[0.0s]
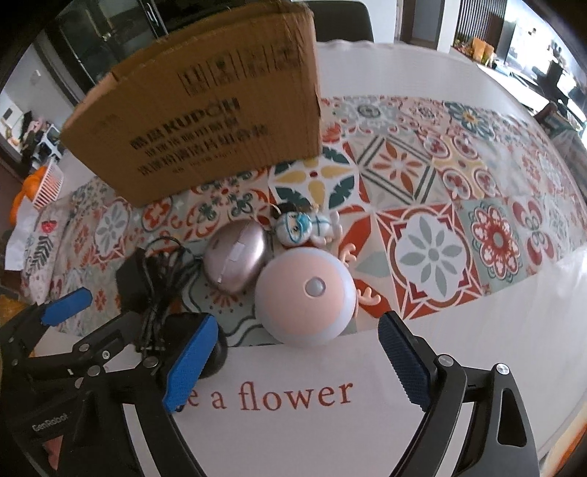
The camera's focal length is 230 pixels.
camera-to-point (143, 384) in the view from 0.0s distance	5.5 centimetres.
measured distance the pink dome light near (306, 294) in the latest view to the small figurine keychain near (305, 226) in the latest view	5.4 centimetres.
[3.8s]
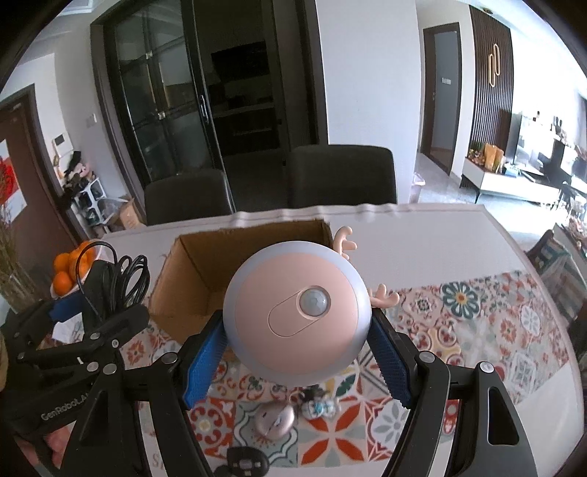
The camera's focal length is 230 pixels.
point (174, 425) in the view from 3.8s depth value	4.1 centimetres.
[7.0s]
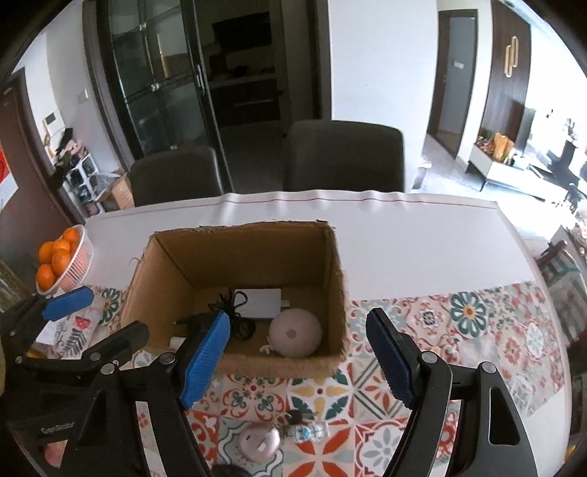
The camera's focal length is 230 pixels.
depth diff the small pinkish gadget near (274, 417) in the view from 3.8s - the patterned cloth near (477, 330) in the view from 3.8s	-6.3 centimetres.
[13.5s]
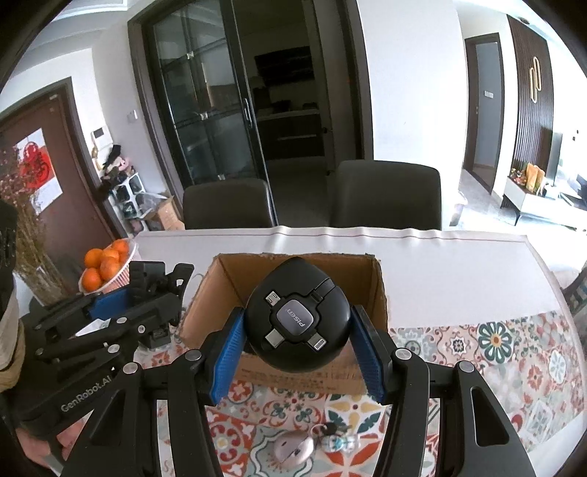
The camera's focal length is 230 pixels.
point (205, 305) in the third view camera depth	34.5 centimetres.
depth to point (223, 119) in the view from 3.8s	274.4 centimetres.
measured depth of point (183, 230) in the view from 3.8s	61.0 centimetres.
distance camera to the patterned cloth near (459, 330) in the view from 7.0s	28.9 centimetres.
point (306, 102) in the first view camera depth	14.7 centimetres.
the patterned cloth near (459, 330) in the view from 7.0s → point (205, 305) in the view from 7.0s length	42.7 centimetres.
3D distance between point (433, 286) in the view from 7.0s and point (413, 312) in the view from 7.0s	7.1 centimetres.
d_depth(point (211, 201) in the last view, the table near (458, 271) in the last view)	29.8 centimetres.
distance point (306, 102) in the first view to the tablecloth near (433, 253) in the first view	16.3 centimetres.
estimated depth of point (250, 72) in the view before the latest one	235.6 centimetres.
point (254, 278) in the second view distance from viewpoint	9.4 centimetres.
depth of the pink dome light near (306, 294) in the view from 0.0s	14.0 centimetres.
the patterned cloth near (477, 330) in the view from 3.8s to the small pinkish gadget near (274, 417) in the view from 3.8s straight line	36.7 centimetres.
